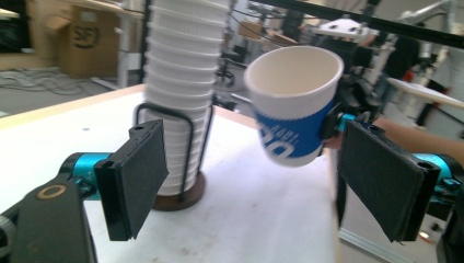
Input: I'm about to grab the cup seen at (292, 76). How wide is it?
Output: 64 mm.
Input: how long the cup seen at (292, 76) in real life
Output: 102 mm.
